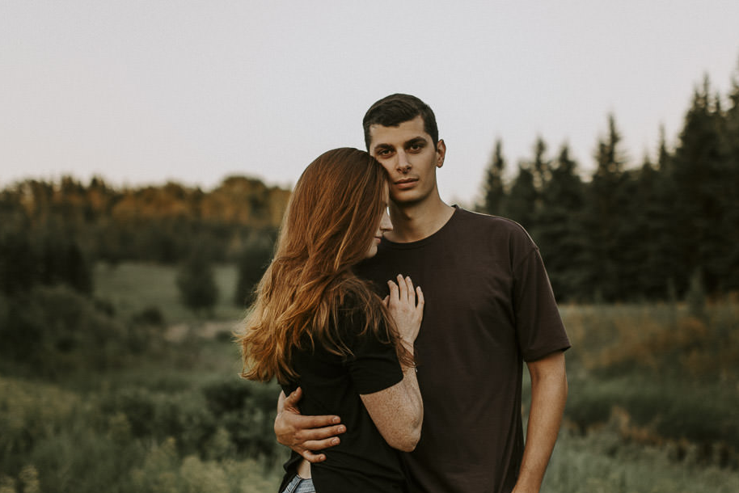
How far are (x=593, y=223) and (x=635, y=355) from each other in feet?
72.2

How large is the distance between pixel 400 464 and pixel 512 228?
98 cm

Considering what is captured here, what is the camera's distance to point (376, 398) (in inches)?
77.4

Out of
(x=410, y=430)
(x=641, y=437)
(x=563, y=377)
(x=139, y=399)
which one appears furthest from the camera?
(x=641, y=437)

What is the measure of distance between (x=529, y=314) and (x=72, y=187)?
76009 millimetres

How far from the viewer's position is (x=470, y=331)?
240 cm

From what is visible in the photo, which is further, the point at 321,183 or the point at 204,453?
the point at 204,453

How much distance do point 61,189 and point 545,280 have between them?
73.9 metres

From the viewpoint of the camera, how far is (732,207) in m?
34.8

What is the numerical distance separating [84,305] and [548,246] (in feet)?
103

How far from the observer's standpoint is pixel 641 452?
40.0 feet

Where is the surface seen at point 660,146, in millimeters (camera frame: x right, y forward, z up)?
(20626, 45100, 7041)

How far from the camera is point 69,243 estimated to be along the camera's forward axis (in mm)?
48313

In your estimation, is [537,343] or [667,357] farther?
[667,357]

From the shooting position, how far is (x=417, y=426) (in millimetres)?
2032

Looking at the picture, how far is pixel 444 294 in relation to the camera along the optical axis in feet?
7.96

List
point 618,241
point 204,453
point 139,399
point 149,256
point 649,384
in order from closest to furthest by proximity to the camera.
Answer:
point 204,453 < point 139,399 < point 649,384 < point 618,241 < point 149,256

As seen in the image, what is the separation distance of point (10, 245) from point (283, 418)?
4329cm

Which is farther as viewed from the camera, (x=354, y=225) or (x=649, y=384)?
(x=649, y=384)

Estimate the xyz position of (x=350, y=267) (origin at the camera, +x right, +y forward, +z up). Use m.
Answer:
(-0.06, 2.11, -0.07)

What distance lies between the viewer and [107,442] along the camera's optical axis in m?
8.80

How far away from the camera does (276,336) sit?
79.8 inches

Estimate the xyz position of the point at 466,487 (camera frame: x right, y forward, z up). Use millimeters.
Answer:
(347, 2275, -857)
